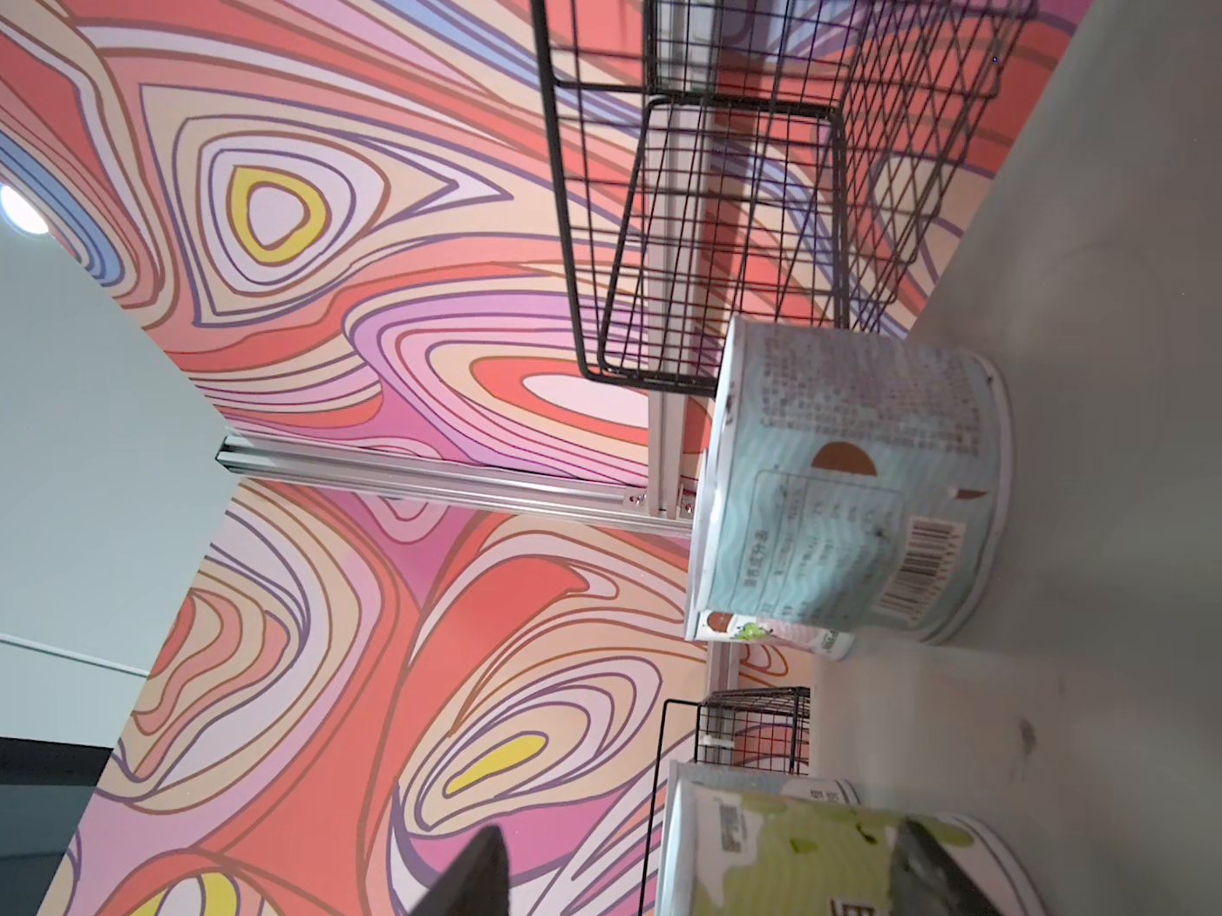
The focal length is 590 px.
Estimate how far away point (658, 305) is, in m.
0.415
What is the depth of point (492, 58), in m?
0.307
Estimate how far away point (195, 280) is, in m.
0.474
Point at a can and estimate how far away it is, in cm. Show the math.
Location: (859, 451)
Opposite edges: (836, 633), (873, 335)
Size in pixels = √((873 − 836)² + (633 − 335)²) = 300 px
True size ≈ 6.8 cm
Depth = focal length × true size / size in pixels = 590 × 6.8 / 300 = 13.4 cm
